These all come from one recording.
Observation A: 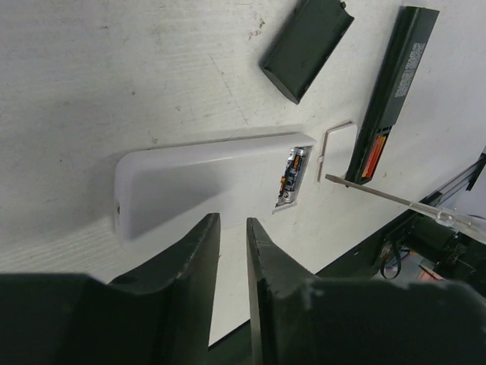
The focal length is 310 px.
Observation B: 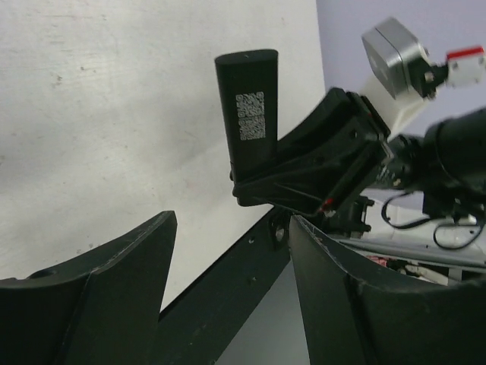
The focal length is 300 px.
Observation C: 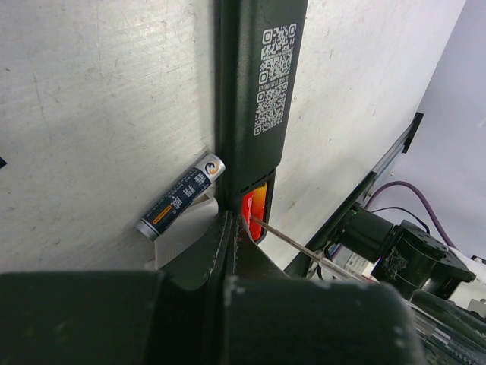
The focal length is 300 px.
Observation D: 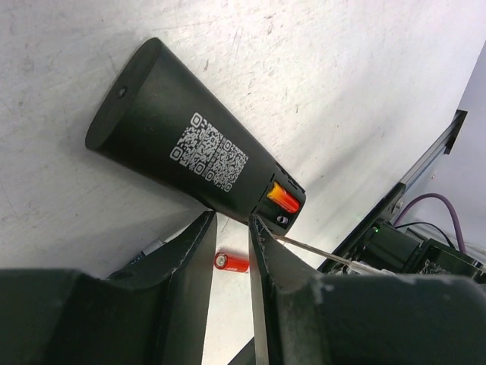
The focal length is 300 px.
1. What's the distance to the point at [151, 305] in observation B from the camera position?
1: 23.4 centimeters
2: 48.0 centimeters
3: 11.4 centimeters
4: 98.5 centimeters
3
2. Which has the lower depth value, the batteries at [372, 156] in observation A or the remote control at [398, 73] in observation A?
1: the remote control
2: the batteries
1
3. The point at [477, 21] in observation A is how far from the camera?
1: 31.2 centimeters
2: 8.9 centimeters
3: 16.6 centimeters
1
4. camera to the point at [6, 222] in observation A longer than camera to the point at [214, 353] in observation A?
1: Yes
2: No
2
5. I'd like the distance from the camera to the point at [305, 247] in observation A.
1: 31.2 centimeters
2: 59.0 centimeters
1
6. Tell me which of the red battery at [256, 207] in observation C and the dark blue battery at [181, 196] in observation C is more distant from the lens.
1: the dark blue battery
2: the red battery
2
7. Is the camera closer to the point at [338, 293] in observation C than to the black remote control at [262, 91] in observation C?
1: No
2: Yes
2
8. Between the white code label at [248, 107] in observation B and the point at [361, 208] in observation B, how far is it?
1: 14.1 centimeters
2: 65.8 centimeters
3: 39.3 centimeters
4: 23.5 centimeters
3
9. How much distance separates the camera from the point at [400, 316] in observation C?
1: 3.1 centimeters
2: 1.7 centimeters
1
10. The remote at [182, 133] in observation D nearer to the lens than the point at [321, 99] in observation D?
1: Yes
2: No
1
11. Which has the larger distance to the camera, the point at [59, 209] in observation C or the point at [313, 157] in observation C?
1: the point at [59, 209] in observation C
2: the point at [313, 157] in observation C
2
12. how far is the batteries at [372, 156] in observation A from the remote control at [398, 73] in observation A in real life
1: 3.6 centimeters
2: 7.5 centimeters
2
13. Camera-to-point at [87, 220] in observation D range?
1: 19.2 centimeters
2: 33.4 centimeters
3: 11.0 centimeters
3
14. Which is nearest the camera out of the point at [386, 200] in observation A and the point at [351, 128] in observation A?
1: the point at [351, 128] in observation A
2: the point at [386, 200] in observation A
1
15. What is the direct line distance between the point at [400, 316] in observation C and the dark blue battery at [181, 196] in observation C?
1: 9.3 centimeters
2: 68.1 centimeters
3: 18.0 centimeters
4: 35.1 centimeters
1
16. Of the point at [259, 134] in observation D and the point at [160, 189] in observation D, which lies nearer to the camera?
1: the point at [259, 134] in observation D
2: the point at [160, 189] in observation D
2
